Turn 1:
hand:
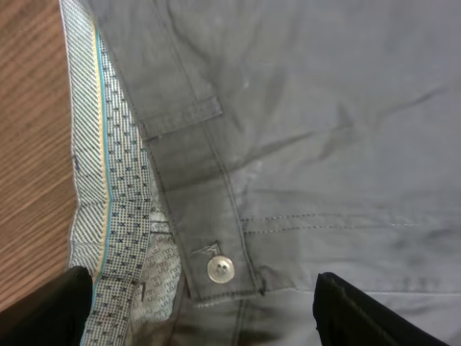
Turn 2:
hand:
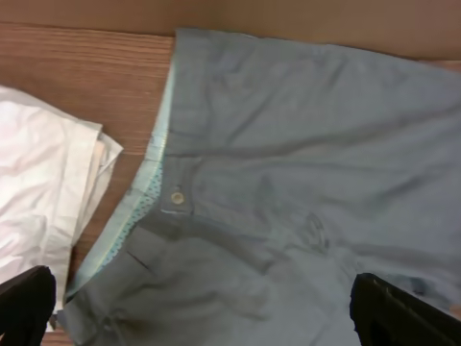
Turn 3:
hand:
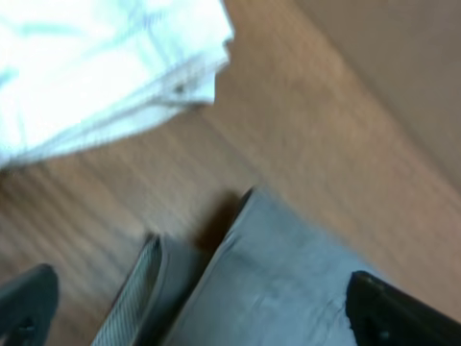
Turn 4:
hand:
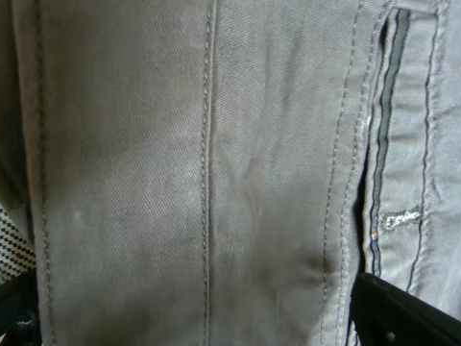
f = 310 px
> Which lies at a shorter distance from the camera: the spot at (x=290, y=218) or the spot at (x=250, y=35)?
The spot at (x=250, y=35).
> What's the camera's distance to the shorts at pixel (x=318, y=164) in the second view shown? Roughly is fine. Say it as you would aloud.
Forty-one centimetres.
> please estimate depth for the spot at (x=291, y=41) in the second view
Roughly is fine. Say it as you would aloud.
Forty-two centimetres.
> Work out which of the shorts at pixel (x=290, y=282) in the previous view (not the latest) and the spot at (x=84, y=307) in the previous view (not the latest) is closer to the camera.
The spot at (x=84, y=307) in the previous view (not the latest).
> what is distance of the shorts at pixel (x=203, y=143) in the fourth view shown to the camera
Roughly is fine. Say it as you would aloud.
Nine centimetres.
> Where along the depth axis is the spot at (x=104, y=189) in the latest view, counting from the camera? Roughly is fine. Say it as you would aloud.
Eight centimetres.
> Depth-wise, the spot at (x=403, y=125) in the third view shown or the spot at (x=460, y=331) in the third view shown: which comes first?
The spot at (x=460, y=331) in the third view shown.
